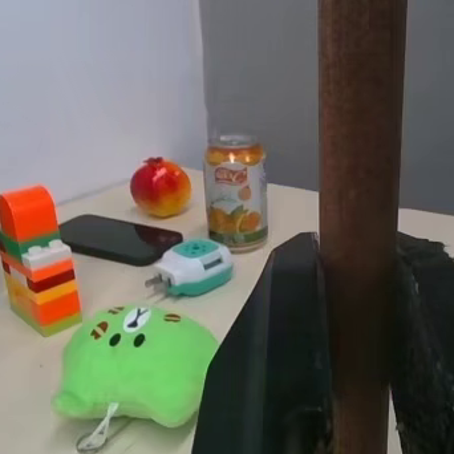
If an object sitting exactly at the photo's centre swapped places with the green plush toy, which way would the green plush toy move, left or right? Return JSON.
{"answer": "right"}
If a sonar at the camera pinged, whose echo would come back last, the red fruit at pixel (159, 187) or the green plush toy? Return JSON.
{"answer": "the red fruit"}
